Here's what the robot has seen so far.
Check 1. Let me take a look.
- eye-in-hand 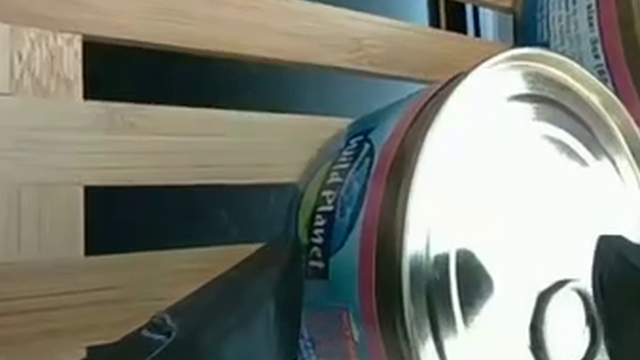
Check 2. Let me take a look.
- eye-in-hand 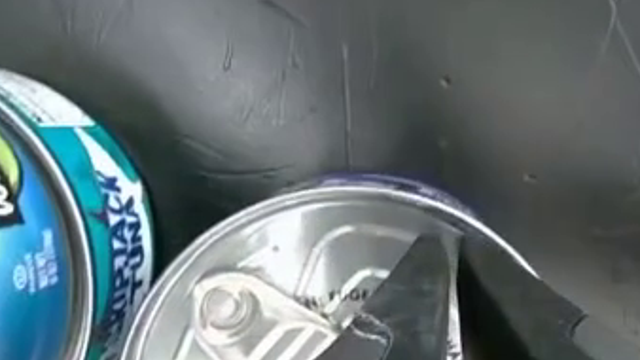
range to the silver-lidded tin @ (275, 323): 11.9 cm
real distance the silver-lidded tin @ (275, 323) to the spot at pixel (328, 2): 7.2 cm
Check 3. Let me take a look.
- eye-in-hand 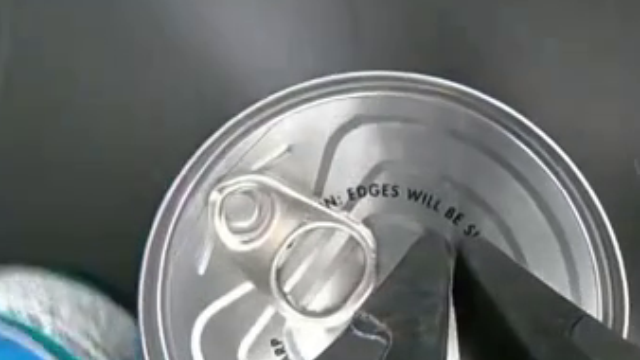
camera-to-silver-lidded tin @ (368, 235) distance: 11.5 cm
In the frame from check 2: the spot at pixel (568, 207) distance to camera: 13.8 cm
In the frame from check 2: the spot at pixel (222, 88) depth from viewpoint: 14.7 cm
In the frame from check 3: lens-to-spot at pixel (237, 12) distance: 13.8 cm
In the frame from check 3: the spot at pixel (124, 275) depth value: 15.0 cm
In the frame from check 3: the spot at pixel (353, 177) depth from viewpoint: 11.6 cm
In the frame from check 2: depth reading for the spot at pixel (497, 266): 8.8 cm
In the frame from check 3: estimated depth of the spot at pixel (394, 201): 11.4 cm
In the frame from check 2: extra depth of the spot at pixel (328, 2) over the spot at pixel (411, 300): 6.3 cm
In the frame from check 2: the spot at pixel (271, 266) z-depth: 12.0 cm
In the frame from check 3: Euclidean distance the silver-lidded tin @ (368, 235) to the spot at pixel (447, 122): 2.6 cm
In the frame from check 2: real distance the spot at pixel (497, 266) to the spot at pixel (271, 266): 4.7 cm
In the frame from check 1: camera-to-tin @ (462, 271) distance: 10.6 cm
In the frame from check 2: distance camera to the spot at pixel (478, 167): 14.0 cm
